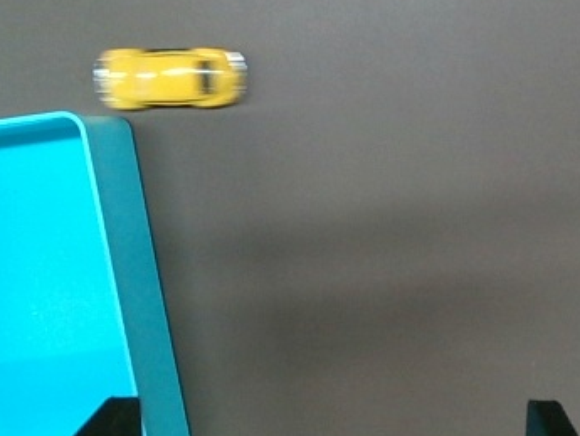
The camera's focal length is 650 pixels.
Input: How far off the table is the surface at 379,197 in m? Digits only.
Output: 0.000
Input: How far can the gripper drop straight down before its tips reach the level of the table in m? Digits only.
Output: 0.377
